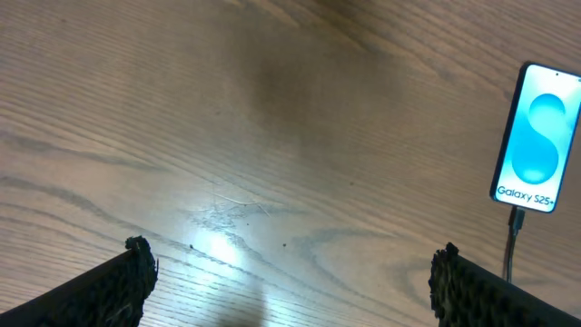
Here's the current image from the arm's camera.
> How far forward is the phone, measured from the fingertips along where the gripper points (inches)? A rough figure will do. Tell me briefly.
Approximately 10 inches.
> Determine whether the phone is positioned to the right of the gripper in the frame. Answer yes or no.
yes
